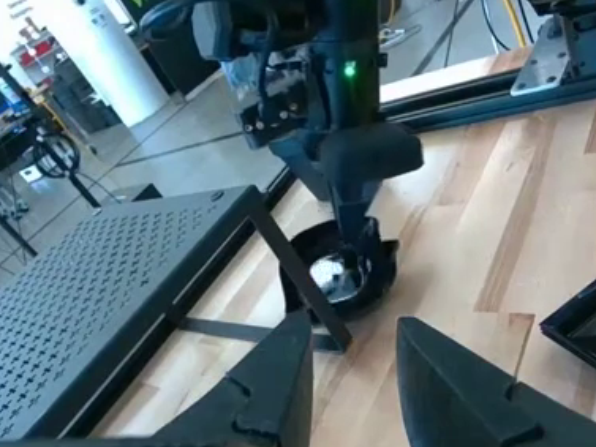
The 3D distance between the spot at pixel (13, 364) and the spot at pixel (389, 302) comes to 10.4 inches.
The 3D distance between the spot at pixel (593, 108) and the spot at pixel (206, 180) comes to 125.0 inches.
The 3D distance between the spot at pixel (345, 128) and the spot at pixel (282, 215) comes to 11.0 inches.
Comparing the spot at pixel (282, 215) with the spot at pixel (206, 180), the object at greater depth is the spot at pixel (206, 180).
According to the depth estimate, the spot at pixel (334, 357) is 15.4 inches from the camera.
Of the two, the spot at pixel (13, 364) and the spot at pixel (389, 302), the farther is the spot at pixel (389, 302).
